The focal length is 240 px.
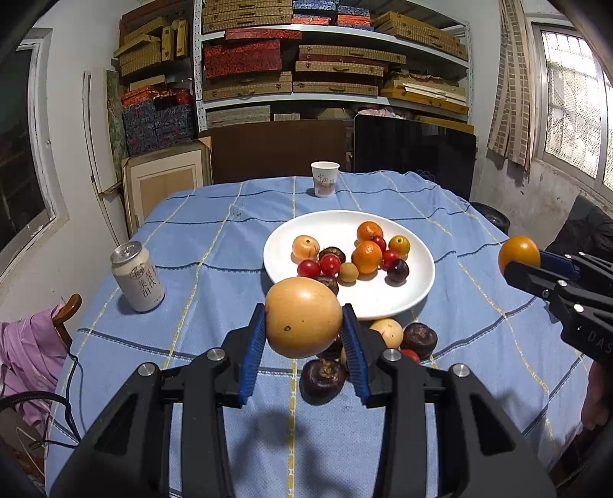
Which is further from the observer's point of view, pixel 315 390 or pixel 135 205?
pixel 135 205

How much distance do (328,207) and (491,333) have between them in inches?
17.03

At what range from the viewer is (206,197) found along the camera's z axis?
2.024ft

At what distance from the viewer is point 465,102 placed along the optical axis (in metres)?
1.152

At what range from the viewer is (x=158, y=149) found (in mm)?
1179

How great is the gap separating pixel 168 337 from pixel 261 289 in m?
0.146

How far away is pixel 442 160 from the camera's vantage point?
4.360 ft

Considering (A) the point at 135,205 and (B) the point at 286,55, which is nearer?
(B) the point at 286,55

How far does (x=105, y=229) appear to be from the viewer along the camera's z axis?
108.5 cm

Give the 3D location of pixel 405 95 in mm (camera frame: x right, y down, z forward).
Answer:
(644, -983, 1131)

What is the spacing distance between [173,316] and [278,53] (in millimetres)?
1321

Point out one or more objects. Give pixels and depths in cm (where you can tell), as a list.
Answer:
- drink can (139, 277): 25.6 cm
- dark brown fruit (324, 377): 19.9 cm
- paper cup (325, 178): 56.4 cm
- large tan round fruit (303, 316): 10.2 cm
- blue checked tablecloth (215, 245): 41.9 cm
- white plate (406, 297)

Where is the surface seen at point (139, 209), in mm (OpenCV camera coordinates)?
(-1060, -282, 1248)

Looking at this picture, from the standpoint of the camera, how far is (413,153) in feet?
4.237

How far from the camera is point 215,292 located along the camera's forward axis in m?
0.312

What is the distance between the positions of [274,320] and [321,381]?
0.429 ft

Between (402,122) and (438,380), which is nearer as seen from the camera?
(438,380)

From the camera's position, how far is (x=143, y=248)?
0.900 feet
